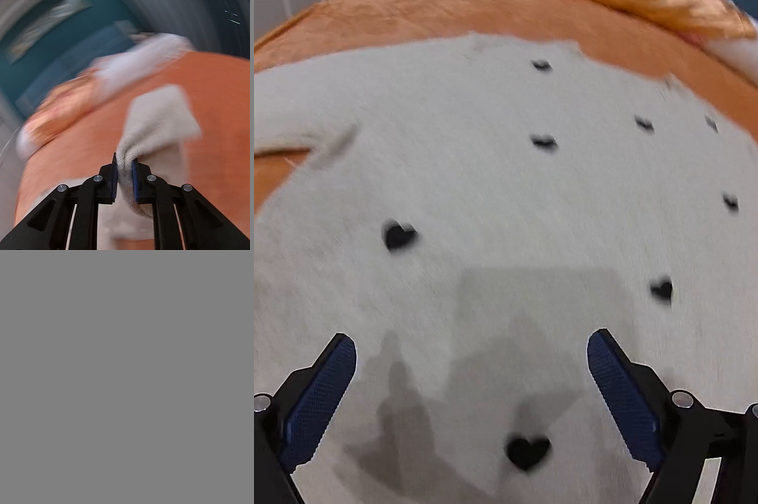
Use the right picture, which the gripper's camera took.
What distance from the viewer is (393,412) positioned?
124 mm

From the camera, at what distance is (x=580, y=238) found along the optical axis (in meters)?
0.192

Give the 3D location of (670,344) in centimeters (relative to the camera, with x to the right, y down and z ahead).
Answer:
(10.1, 5.6, 16.7)

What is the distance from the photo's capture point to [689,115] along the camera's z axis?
0.301 metres

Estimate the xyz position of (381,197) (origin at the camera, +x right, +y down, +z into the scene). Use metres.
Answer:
(-0.076, -0.034, 0.182)

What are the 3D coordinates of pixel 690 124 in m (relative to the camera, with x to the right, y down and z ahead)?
(0.213, -0.142, 0.291)

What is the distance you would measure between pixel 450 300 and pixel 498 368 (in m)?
0.042

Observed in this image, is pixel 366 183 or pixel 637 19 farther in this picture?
pixel 637 19

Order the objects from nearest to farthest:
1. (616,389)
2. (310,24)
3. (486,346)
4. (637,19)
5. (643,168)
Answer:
1. (616,389)
2. (486,346)
3. (643,168)
4. (310,24)
5. (637,19)

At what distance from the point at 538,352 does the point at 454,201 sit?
10.1cm

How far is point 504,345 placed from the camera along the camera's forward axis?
151mm

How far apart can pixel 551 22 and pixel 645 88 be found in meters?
0.243

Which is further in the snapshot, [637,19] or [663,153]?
[637,19]

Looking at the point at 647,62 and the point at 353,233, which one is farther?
the point at 647,62

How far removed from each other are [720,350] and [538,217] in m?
0.156

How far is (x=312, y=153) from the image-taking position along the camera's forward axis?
0.194 meters

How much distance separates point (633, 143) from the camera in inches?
9.86

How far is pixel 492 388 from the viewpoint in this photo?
140 mm

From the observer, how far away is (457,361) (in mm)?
143

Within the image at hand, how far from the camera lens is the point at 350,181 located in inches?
7.25

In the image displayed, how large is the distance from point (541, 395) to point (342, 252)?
13.0 cm

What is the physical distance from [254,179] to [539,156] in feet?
0.767

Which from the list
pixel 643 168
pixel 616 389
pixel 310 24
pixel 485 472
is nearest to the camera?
pixel 616 389
